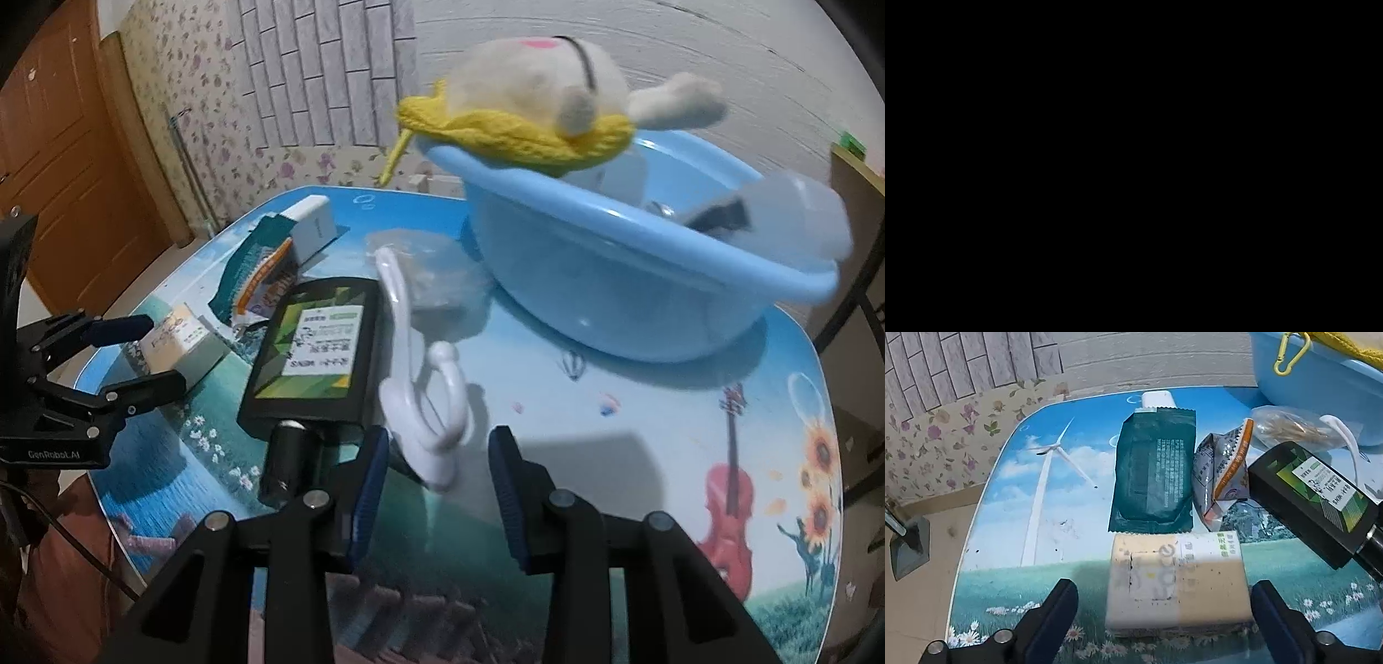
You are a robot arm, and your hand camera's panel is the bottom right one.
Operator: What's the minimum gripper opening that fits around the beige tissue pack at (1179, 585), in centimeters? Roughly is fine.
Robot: 6 centimeters
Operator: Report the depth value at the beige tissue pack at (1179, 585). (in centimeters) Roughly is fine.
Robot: 11 centimeters
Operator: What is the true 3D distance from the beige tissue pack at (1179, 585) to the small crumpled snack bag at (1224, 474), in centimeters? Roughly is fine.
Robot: 7 centimeters
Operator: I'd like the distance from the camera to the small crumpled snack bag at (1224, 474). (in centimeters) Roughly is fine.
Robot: 14 centimeters
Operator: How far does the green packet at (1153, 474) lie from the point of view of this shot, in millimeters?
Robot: 156 millimeters
